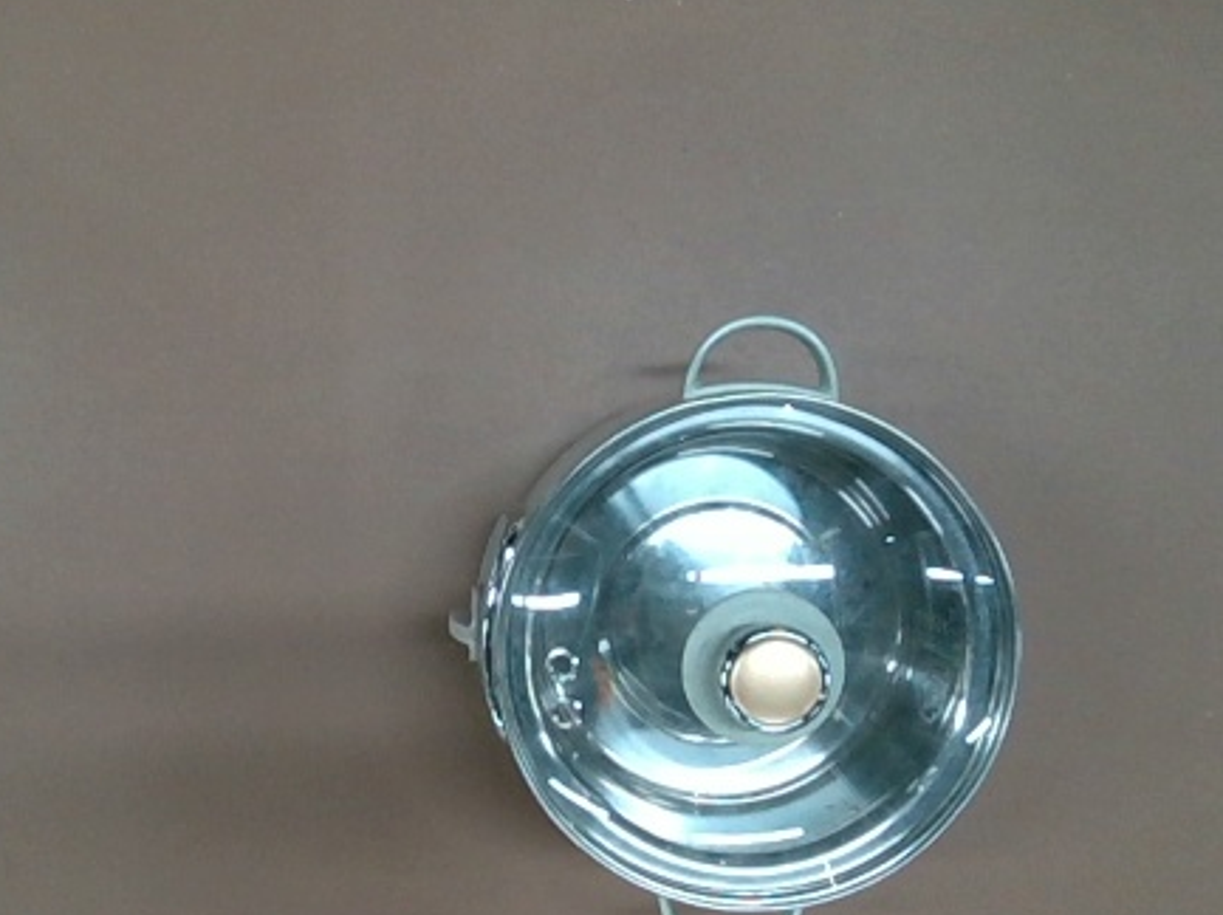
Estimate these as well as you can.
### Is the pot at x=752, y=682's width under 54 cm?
yep

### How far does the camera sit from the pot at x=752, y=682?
0.465 m

